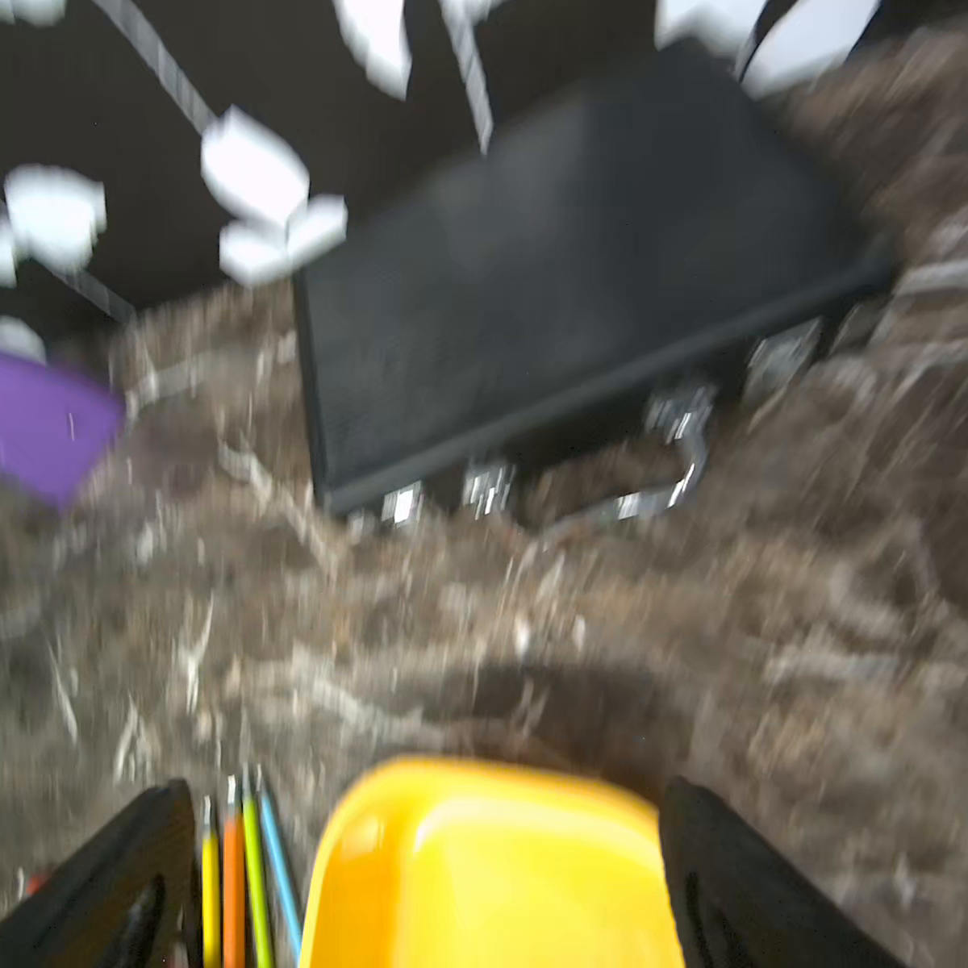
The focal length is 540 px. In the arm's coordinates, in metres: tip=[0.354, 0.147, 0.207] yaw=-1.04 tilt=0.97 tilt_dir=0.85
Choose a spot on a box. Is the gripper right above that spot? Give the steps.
Box: pixel (489, 864)
Where the gripper would land: (596, 779)
Offset right in the picture ≈ -0.054 m
Offset up in the picture ≈ -0.036 m
Picture right, in the arm's axes = (cos(yaw), sin(yaw)) = (cos(-1.04), sin(-1.04)) = (0.506, -0.862)
Picture up, in the arm's axes = (-sin(yaw), cos(yaw)) = (0.862, 0.506)
Move = offset right × picture right + offset up × picture up = -0.054 × (0.506, -0.862) + (-0.036) × (0.862, 0.506) = (-0.058, 0.028) m
Goal = tip + move = (0.354, 0.147) + (-0.058, 0.028) = (0.296, 0.175) m
Distance to move = √((-0.058)² + 0.028²) = 0.064 m
Lined up (within 0.02 m)? 0.064 ≥ 0.02, so no
